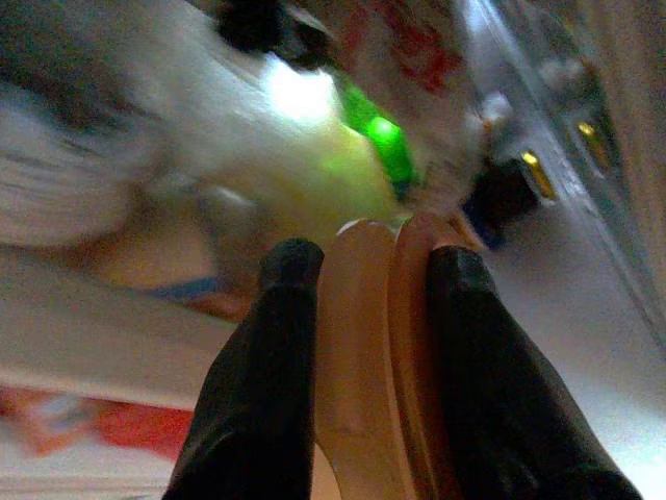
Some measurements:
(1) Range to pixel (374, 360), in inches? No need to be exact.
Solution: 3 in.
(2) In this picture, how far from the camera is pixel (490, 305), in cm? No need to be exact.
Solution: Close to 7 cm.
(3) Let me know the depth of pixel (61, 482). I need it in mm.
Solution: Pixel (61, 482) sits about 319 mm away.
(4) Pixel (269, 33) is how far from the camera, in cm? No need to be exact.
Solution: Around 28 cm.
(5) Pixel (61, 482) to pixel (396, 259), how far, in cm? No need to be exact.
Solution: 36 cm
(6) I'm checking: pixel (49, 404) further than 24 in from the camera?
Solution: no
